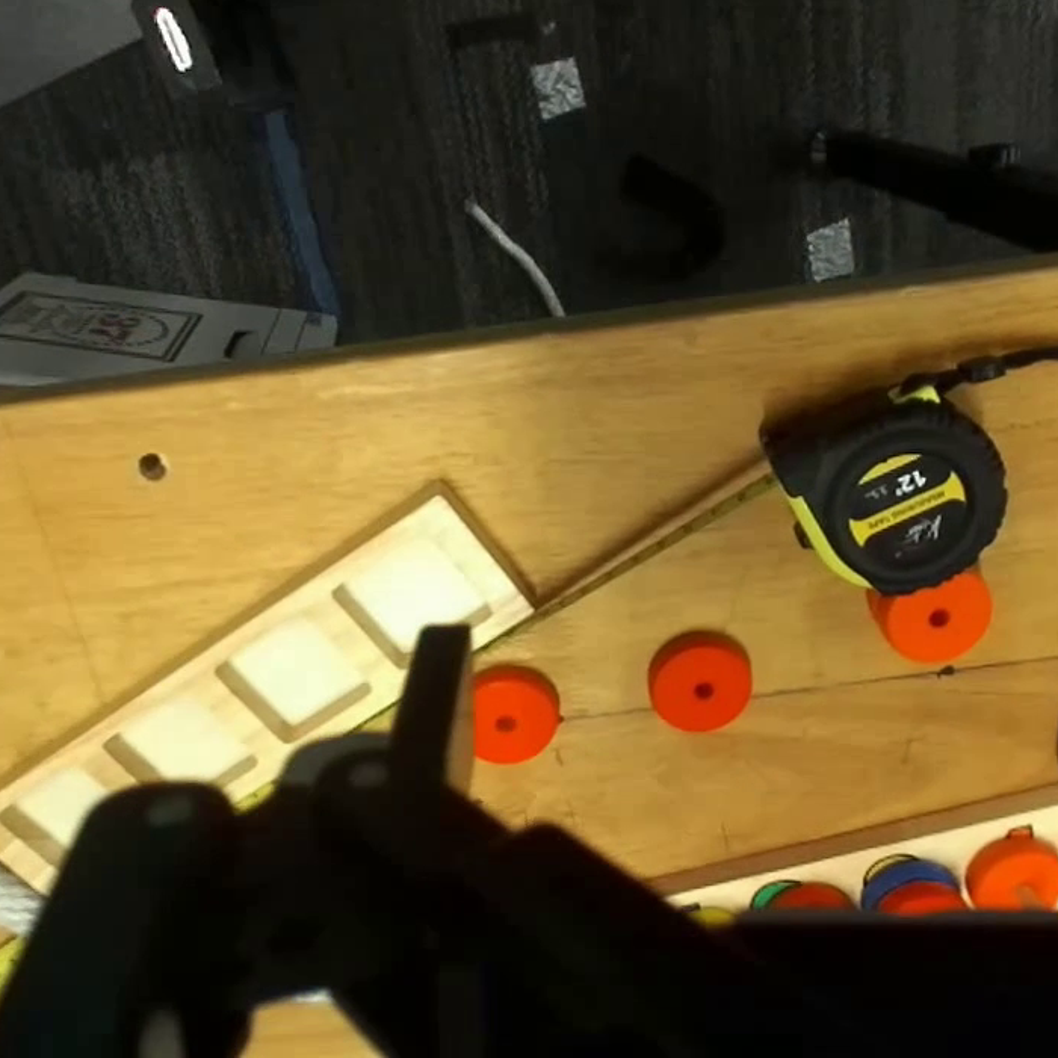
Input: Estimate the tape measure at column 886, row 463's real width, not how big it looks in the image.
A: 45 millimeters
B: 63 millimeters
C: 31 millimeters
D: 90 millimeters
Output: B: 63 millimeters
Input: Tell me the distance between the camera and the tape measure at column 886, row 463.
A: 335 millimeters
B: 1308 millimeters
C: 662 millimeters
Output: A: 335 millimeters
